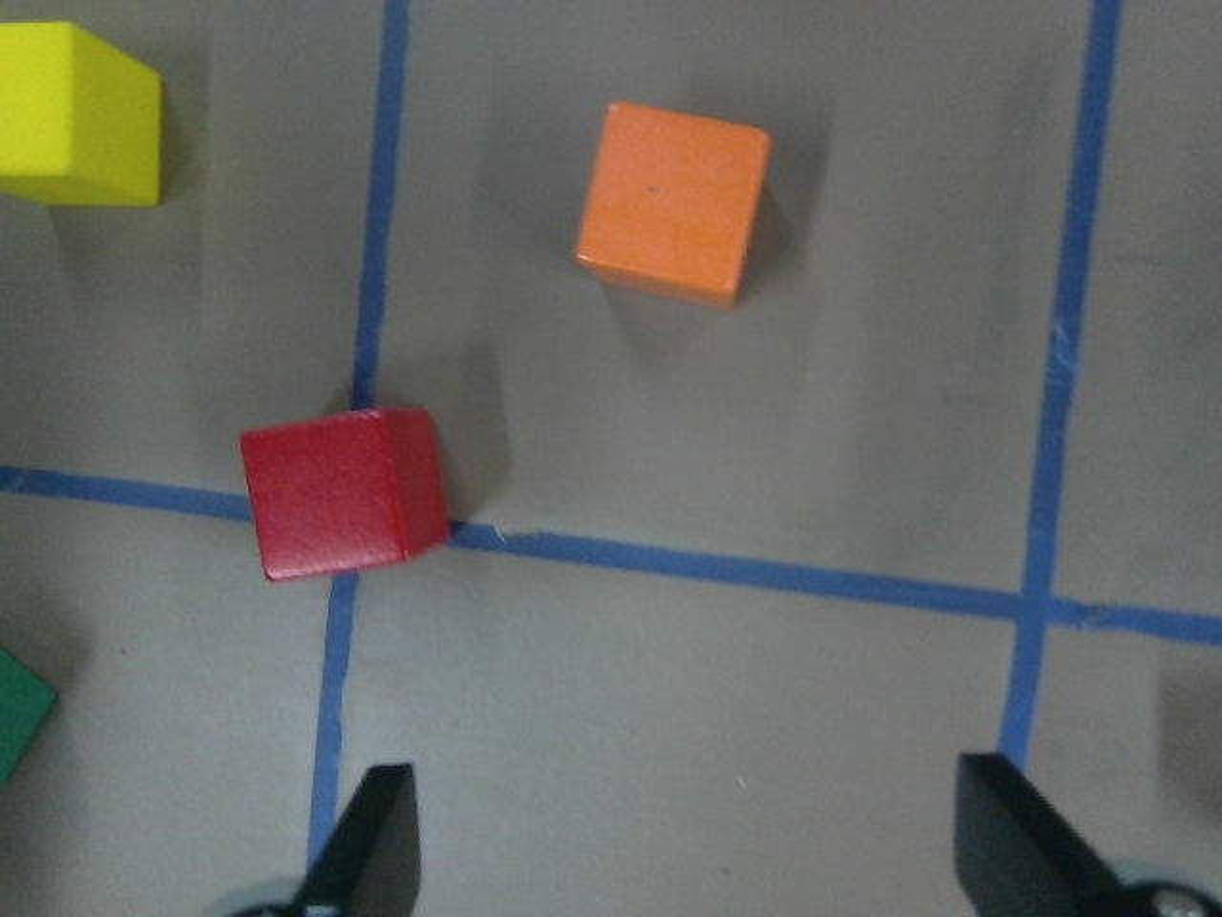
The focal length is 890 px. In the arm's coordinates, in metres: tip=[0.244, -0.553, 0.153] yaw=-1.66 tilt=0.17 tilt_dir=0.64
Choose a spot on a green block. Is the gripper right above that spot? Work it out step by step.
Green block: at (27, 698)
Spot straight below the gripper: (702, 626)
Offset right in the image ≈ -0.258 m
Offset up in the image ≈ -0.025 m
Image right, in the arm's axes = (cos(yaw), sin(yaw)) = (cos(-1.66), sin(-1.66)) = (-0.089, -0.996)
Image up, in the arm's axes = (-sin(yaw), cos(yaw)) = (0.996, -0.089)
Move = offset right × image right + offset up × image up = -0.258 × (-0.089, -0.996) + (-0.025) × (0.996, -0.089) = (-0.002, 0.259) m
New position = tip + move = (0.244, -0.553) + (-0.002, 0.259) = (0.242, -0.294) m
Distance to move = √((-0.002)² + 0.259²) = 0.259 m
Lined up (within 0.02 m)? 0.259 ≥ 0.02, so no
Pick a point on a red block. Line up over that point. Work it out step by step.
Red block: at (346, 486)
Spot straight below the gripper: (702, 626)
Offset right in the image ≈ -0.109 m
Offset up in the image ≈ 0.053 m
Image right, in the arm's axes = (cos(yaw), sin(yaw)) = (cos(-1.66), sin(-1.66)) = (-0.089, -0.996)
Image up, in the arm's axes = (-sin(yaw), cos(yaw)) = (0.996, -0.089)
Move = offset right × image right + offset up × image up = -0.109 × (-0.089, -0.996) + 0.053 × (0.996, -0.089) = (0.062, 0.104) m
New position = tip + move = (0.244, -0.553) + (0.062, 0.104) = (0.306, -0.449) m
Distance to move = √(0.062² + 0.104²) = 0.121 m
Lined up to begin with (within 0.02 m)? 0.121 ≥ 0.02, so no
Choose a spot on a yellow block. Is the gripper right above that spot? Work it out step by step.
Yellow block: at (79, 100)
Spot straight below the gripper: (702, 626)
Offset right in the image ≈ -0.195 m
Offset up in the image ≈ 0.180 m
Image right, in the arm's axes = (cos(yaw), sin(yaw)) = (cos(-1.66), sin(-1.66)) = (-0.089, -0.996)
Image up, in the arm's axes = (-sin(yaw), cos(yaw)) = (0.996, -0.089)
Move = offset right × image right + offset up × image up = -0.195 × (-0.089, -0.996) + 0.180 × (0.996, -0.089) = (0.197, 0.178) m
New position = tip + move = (0.244, -0.553) + (0.197, 0.178) = (0.441, -0.375) m
Distance to move = √(0.197² + 0.178²) = 0.266 m
Lined up (within 0.02 m)? 0.266 ≥ 0.02, so no
